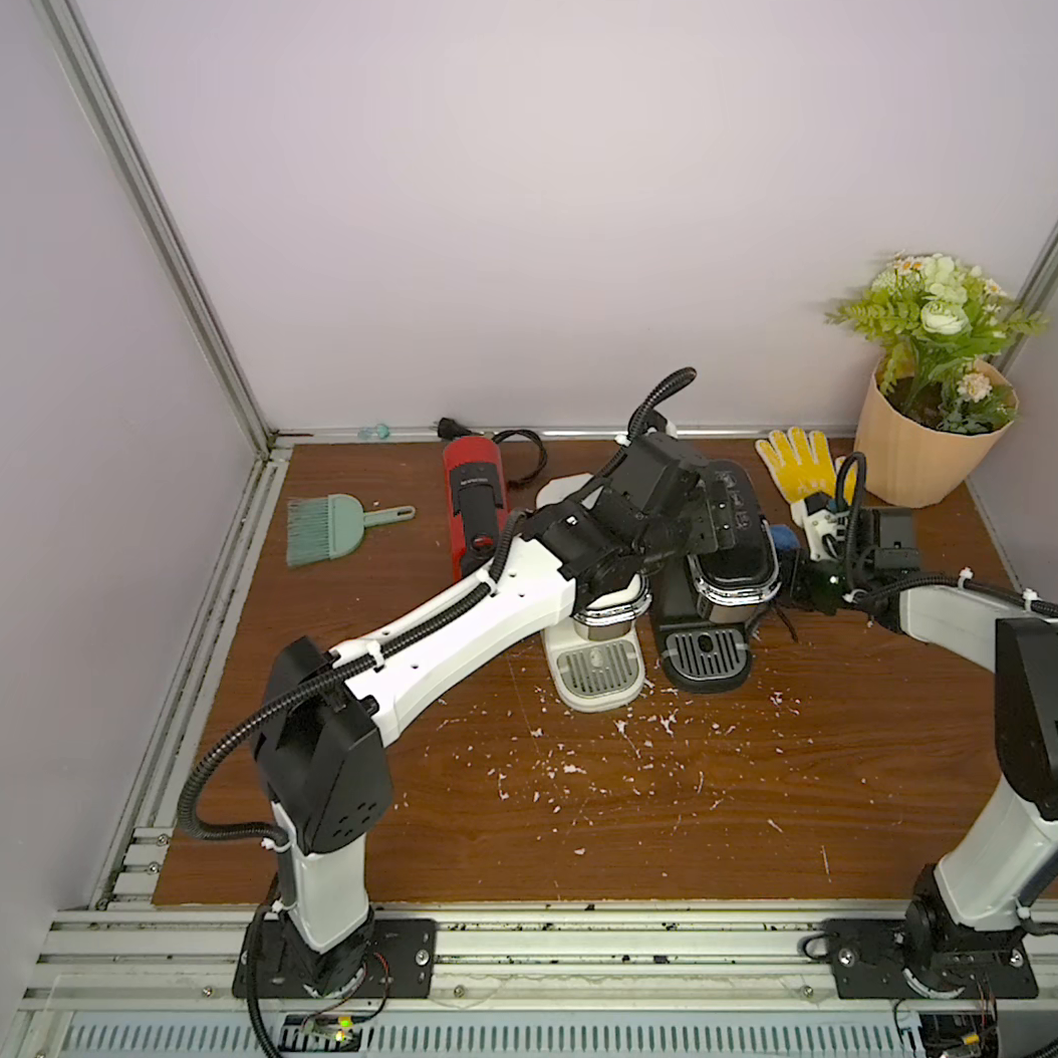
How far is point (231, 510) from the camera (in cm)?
119.9
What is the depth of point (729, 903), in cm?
79.5
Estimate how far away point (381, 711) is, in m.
0.46
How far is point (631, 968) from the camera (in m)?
0.75
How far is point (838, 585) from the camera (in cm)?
83.9
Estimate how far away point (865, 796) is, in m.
0.86
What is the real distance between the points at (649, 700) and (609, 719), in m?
0.06
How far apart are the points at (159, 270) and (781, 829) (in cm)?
106.5
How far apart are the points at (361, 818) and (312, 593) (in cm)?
62.0
